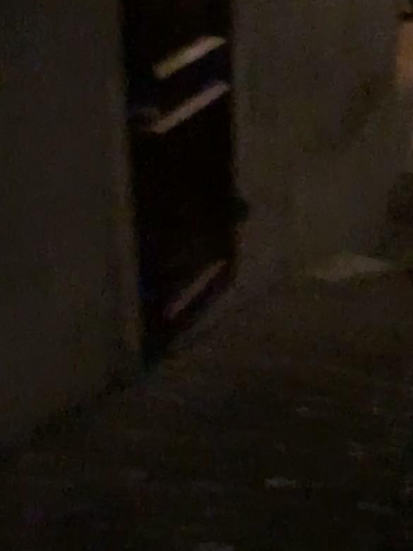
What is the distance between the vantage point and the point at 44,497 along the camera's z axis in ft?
10.1

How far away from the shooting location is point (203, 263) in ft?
15.3

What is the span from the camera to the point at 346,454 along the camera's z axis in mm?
3496

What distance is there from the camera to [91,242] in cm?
379

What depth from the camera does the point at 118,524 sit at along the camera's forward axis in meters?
2.93

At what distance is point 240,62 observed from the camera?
16.1 feet

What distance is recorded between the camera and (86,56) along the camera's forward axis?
11.7 feet

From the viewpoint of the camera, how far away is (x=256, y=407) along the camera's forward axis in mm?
3895
